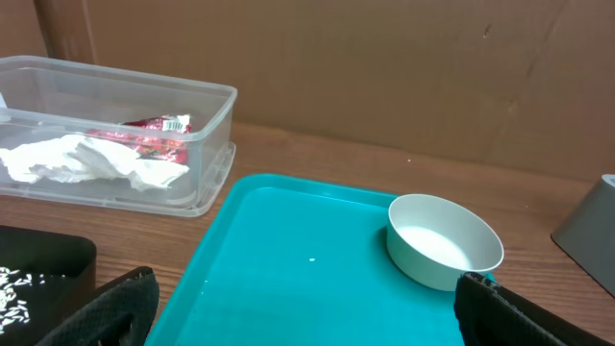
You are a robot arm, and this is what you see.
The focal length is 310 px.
Pushing the red snack wrapper at x=155, y=148 leftward: does that bring it nearer the image centre? no
Seen from the camera, would moving leftward make the gripper's sideways miss of the red snack wrapper at x=155, y=148 worse? no
